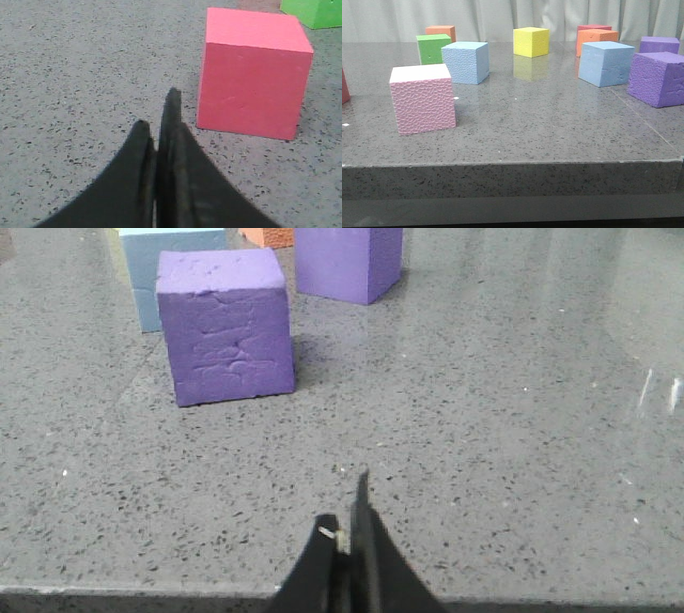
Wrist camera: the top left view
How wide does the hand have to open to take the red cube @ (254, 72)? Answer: 60 mm.
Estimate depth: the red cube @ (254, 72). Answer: 234 mm.
